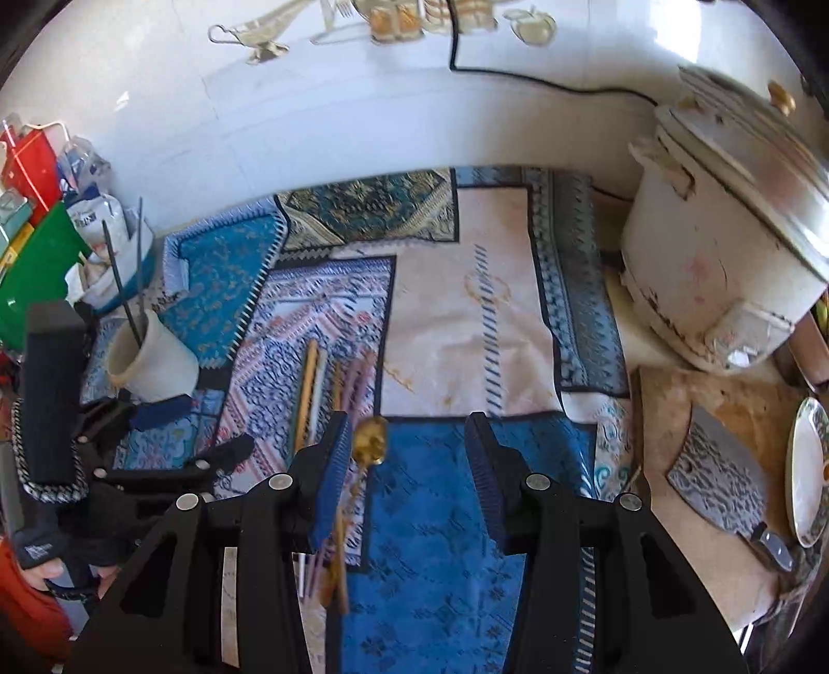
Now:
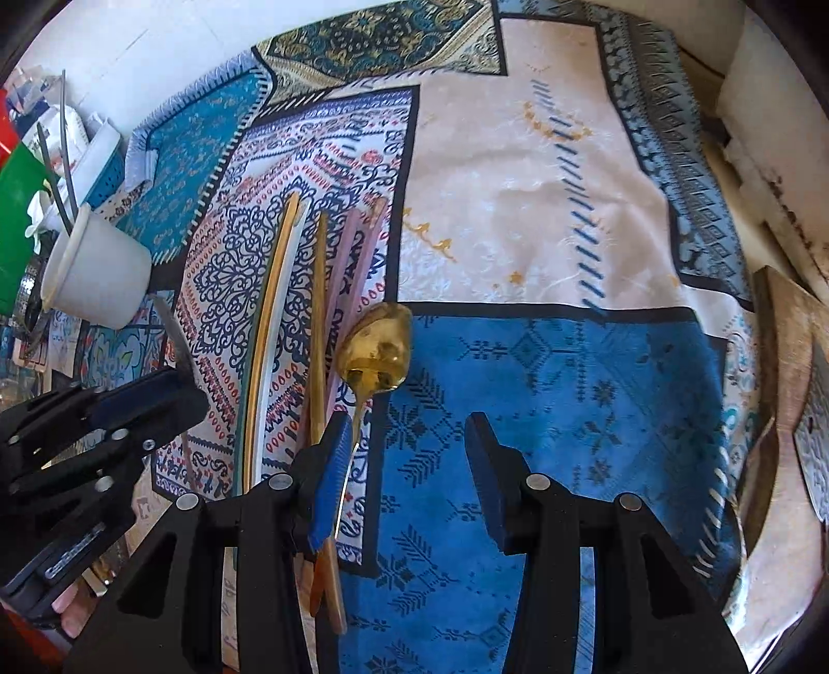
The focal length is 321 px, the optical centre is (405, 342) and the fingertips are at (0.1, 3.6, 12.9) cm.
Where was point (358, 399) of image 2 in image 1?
[358, 468]
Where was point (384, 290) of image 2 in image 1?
[372, 408]
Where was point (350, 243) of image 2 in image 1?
[353, 380]
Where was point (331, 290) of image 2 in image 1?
[343, 408]
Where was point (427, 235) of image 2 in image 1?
[397, 377]
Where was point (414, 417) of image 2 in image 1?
[390, 478]
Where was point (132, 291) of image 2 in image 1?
[183, 383]
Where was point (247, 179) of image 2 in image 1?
[276, 317]
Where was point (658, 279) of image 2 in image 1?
[538, 394]
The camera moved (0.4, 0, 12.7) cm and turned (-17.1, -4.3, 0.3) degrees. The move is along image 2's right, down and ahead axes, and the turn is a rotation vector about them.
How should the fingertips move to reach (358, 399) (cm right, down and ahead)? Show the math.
Same point in image 1: (358, 468)
Lens distortion: too large to triangulate
Depth ≈ 14.5 cm
Right of the camera = (x - centre x) * depth / focal length = (358 - 405) * 14.5 / 321 = -2.1 cm
Down from the camera = (y - centre y) * depth / focal length = (399 - 342) * 14.5 / 321 = 2.6 cm
From the fingertips = (right, down, depth) - fingertips = (-2.1, 2.6, 14.5) - (0.1, 3.6, 12.9) = (-2.2, -1.0, 1.6) cm
Between the fingers? no
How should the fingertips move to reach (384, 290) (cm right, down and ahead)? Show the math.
Same point in image 1: (372, 408)
Lens distortion: too large to triangulate
Depth ≈ 16.3 cm
Right of the camera = (x - centre x) * depth / focal length = (384 - 405) * 16.3 / 321 = -1.1 cm
Down from the camera = (y - centre y) * depth / focal length = (290 - 342) * 16.3 / 321 = -2.6 cm
From the fingertips = (right, down, depth) - fingertips = (-1.1, -2.6, 16.3) - (0.1, 3.6, 12.9) = (-1.2, -6.2, 3.4) cm
Between the fingers? no
